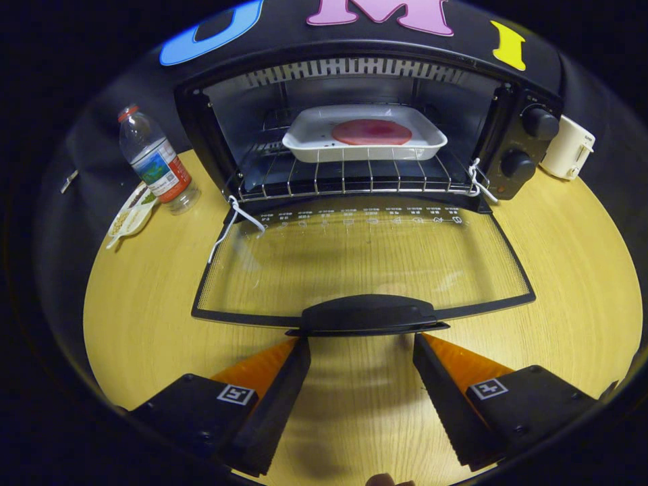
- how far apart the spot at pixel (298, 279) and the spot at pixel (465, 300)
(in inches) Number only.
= 6.0
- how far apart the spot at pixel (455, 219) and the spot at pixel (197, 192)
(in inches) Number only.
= 14.8
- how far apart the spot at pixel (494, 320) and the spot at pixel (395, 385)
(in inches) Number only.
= 4.2
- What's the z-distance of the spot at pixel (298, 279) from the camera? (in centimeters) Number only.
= 19.6
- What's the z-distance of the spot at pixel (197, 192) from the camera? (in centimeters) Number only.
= 30.5
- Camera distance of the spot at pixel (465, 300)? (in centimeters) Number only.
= 15.3
